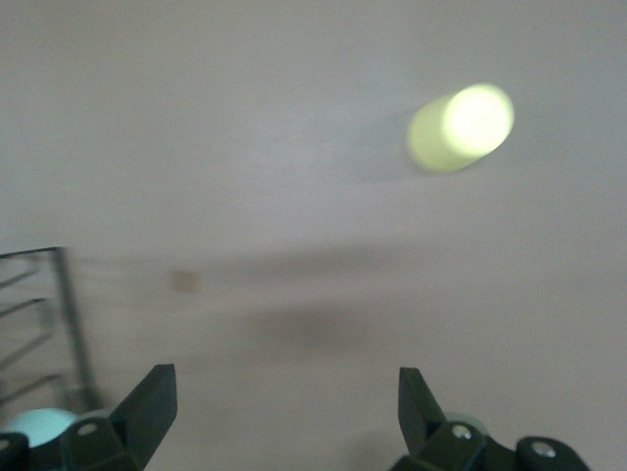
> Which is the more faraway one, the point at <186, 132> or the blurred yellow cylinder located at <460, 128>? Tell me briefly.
The farther one is the point at <186, 132>.
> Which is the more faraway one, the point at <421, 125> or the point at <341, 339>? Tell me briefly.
The farther one is the point at <341, 339>.
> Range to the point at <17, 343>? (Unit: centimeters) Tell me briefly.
It's 42.6 cm away.
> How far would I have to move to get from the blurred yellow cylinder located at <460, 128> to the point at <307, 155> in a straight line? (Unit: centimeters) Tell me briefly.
Best guess: 15.6 cm.
